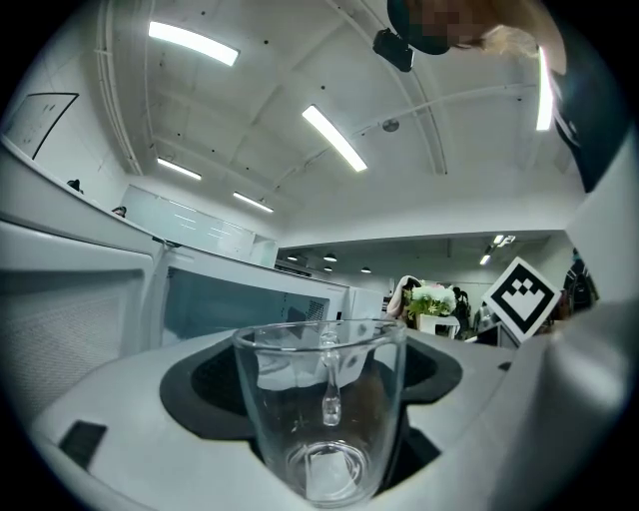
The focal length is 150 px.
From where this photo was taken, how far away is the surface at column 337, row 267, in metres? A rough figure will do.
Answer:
about 6.62 m
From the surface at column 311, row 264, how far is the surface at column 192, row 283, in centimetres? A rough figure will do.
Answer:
about 630 cm
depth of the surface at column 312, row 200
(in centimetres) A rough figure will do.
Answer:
about 515 cm
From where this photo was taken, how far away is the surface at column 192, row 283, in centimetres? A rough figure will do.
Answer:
about 35 cm
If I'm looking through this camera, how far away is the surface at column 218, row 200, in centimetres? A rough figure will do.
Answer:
about 432 cm
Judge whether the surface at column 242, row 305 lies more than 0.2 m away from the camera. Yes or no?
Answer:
yes
